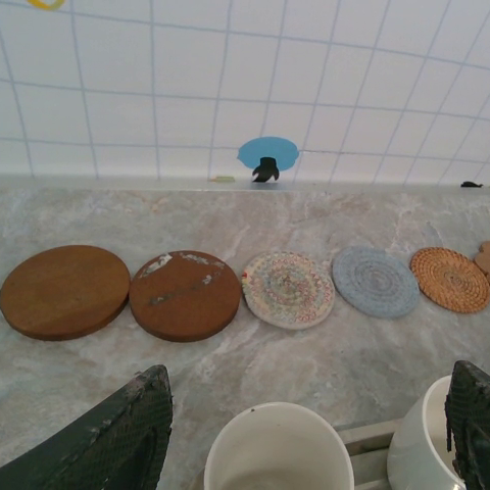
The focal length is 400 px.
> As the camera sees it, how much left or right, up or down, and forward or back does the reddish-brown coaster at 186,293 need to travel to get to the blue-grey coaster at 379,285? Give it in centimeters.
20.7 cm to the right, 0.1 cm up, 7.4 cm forward
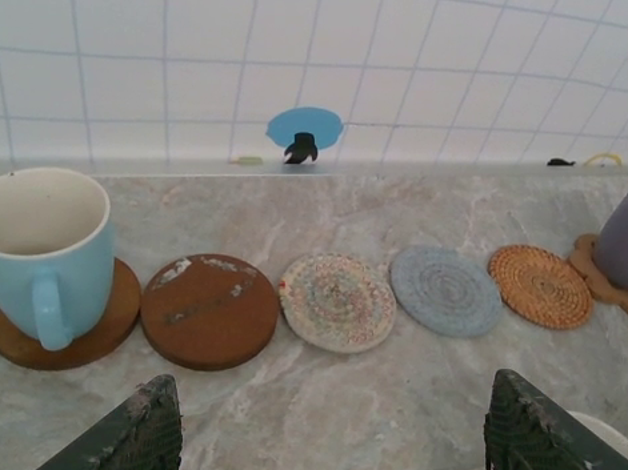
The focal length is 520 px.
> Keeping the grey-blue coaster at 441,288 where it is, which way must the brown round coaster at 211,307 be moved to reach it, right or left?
Right
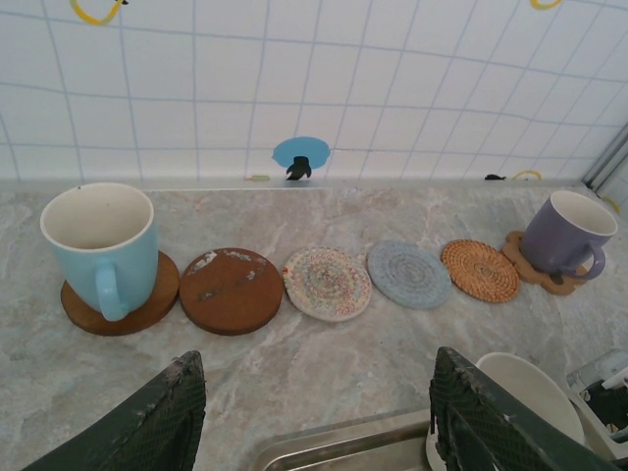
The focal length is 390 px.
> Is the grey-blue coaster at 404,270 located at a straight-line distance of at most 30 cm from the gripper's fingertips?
No
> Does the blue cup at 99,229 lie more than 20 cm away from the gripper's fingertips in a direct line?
Yes
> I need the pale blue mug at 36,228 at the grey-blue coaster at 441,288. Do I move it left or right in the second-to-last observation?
Right
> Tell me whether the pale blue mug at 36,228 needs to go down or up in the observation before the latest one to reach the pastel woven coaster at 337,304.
Down
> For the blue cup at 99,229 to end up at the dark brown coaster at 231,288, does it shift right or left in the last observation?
Right
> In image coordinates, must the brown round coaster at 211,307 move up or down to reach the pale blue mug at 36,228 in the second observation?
Up
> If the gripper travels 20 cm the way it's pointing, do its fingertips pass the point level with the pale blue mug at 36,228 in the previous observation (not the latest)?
No
